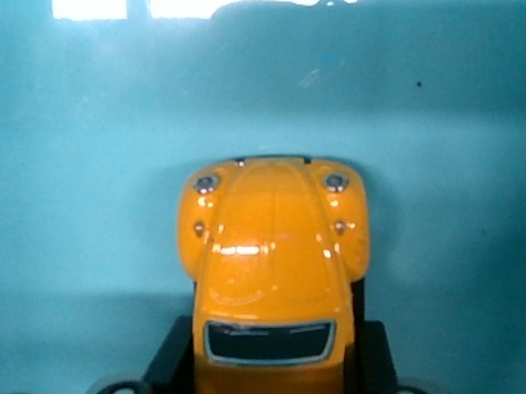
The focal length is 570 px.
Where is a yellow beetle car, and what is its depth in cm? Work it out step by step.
Position in the image: (272, 230)
Endpoints: (194, 329), (354, 329)
Size in the image = 354 - 194 = 160 px
True size: about 3.7 cm
Depth = focal length * true size / size in the image = 570 * 3.7 / 160 = 13.2 cm
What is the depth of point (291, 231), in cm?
13.1
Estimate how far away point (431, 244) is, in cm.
15.7
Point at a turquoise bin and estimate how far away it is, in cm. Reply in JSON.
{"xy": [504, 3], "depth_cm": 14.3}
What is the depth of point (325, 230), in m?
0.133
